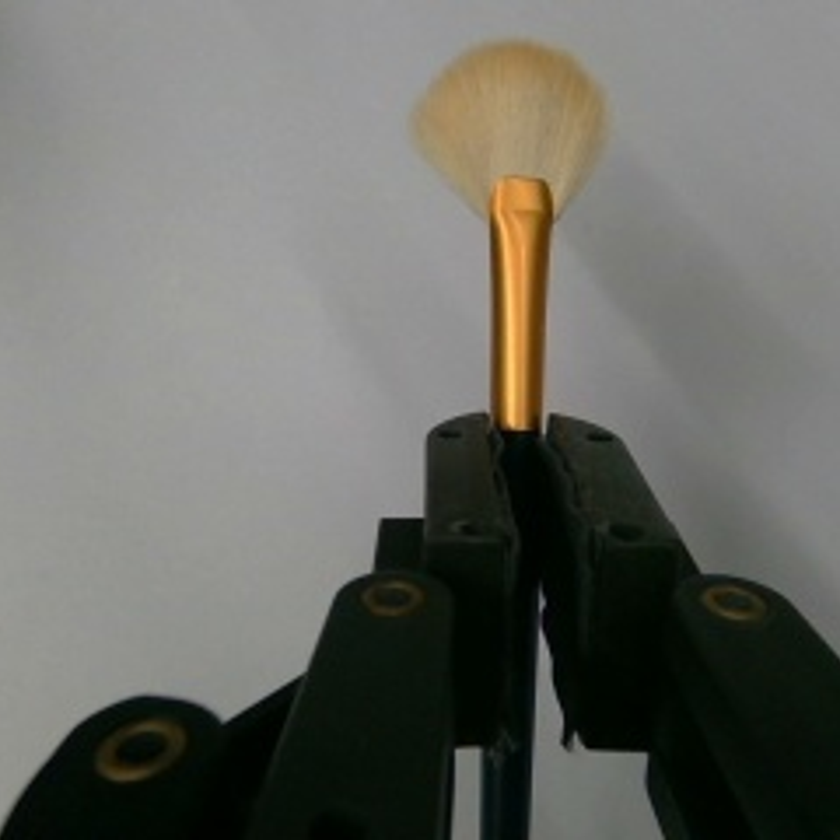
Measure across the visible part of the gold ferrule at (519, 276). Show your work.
Actual span ≈ 3.0 cm
Edges: (519, 176), (519, 432)
Span in pixels = 432 - 176 = 256 px
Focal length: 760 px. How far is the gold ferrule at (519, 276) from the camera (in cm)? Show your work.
Depth = focal length · actual span / span in pixels = 760 · 3.0 / 256 = 8.9 cm
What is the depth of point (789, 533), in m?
0.15
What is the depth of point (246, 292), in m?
0.18
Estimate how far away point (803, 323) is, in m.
0.16
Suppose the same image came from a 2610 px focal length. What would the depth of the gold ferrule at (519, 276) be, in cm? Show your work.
Depth = focal length · actual span / span in pixels = 2610 · 3.0 / 256 = 30.6 cm
